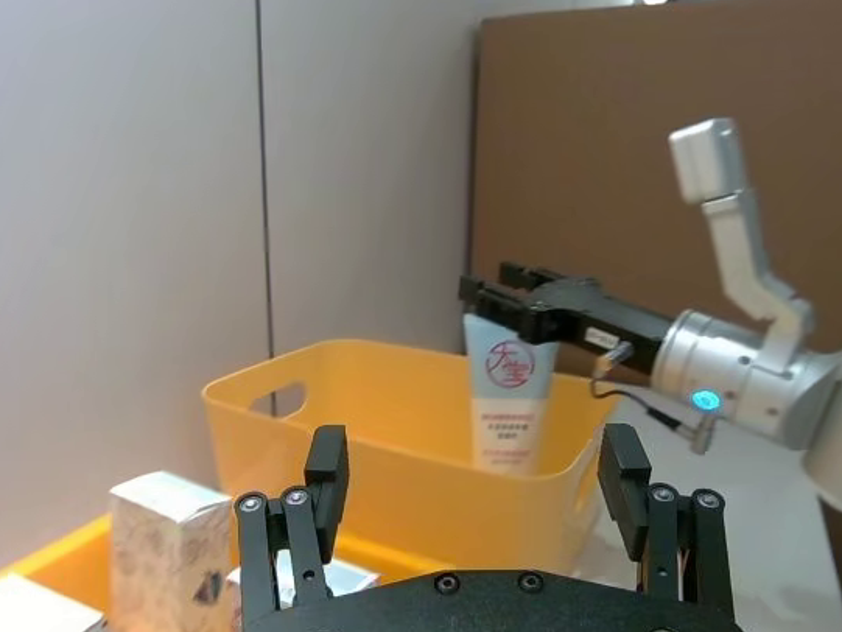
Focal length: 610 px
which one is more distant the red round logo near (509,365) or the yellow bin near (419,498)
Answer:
red round logo
